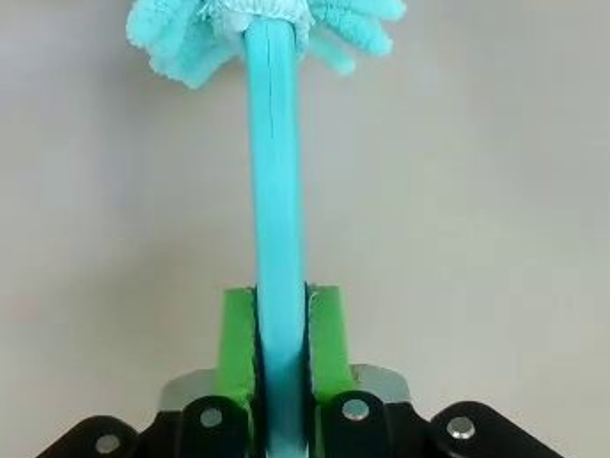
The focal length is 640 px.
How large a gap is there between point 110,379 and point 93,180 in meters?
0.082

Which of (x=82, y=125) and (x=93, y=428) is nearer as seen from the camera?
(x=93, y=428)

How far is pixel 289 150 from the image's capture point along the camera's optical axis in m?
0.130

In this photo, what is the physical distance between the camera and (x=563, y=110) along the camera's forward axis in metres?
0.279

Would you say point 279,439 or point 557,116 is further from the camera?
point 557,116

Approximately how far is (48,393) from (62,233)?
0.068 metres

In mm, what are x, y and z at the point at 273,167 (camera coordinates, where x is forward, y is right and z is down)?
(130, -6, -12)

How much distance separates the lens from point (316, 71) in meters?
0.248

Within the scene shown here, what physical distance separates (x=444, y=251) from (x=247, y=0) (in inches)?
7.12

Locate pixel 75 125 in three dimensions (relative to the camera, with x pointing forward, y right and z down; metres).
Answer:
(0.229, -0.086, -0.038)

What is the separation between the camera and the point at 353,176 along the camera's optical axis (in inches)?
10.22

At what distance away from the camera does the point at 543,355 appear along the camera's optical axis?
0.989ft

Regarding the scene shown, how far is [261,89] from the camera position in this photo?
128 millimetres

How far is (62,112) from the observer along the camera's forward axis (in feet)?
0.745

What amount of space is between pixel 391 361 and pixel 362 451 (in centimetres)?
18.0

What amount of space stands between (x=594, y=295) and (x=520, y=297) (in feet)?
0.154

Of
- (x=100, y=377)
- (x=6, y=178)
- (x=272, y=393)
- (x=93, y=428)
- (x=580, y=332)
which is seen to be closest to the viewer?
(x=93, y=428)

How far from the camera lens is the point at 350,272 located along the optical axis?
267 mm

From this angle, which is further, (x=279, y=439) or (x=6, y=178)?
(x=6, y=178)

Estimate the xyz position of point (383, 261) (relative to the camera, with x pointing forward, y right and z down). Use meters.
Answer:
(0.270, 0.033, 0.014)

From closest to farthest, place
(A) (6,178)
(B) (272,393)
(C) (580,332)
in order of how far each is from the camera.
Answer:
(B) (272,393), (A) (6,178), (C) (580,332)

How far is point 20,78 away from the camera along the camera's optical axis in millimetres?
220

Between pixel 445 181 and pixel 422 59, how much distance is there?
0.173 feet
